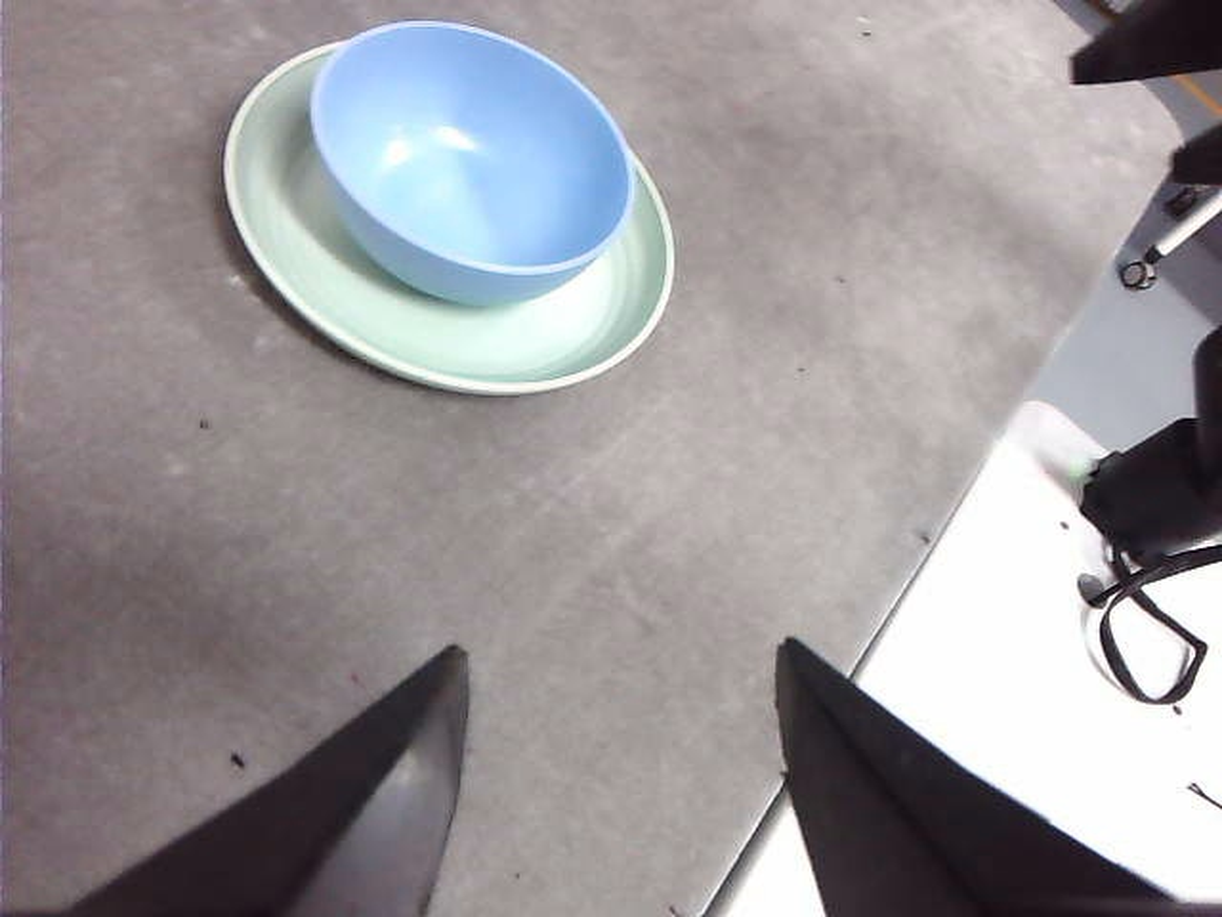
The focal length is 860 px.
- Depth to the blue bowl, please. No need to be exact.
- Roughly 43 cm
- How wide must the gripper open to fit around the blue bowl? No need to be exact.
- Roughly 13 cm
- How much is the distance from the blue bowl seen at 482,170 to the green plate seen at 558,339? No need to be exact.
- Roughly 10 cm
